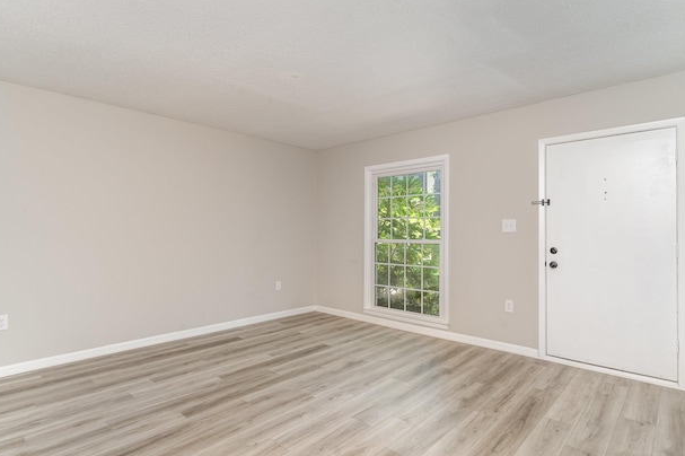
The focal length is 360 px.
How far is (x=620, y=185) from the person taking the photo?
309 centimetres

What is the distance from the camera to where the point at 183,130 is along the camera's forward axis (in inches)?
165

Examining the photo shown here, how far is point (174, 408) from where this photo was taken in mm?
2494

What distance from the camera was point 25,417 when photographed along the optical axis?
238 centimetres

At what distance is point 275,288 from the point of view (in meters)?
5.10

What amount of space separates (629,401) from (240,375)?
9.79 ft

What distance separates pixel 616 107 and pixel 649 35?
921 millimetres

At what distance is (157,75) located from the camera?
9.67ft

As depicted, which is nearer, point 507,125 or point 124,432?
point 124,432

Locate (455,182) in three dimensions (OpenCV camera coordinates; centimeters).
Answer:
(131, -53, 414)

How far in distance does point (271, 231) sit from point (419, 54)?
3.21 metres

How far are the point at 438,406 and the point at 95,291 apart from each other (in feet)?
11.0

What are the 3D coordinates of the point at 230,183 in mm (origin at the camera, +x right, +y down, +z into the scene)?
(-1437, -574, 4627)

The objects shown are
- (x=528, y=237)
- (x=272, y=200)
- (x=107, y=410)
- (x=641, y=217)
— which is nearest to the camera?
(x=107, y=410)

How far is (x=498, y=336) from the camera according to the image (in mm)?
3766

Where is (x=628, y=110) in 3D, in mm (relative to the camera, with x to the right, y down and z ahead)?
(2438, -1007, 3042)

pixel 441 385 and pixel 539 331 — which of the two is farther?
pixel 539 331

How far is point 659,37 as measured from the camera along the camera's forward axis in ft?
7.61

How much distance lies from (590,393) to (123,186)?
4.62m

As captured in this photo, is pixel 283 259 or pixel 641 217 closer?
pixel 641 217

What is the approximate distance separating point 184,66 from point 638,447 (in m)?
3.91

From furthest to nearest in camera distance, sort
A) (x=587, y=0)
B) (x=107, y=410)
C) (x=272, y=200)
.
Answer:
(x=272, y=200) → (x=107, y=410) → (x=587, y=0)

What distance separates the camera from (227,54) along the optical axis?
8.55 ft
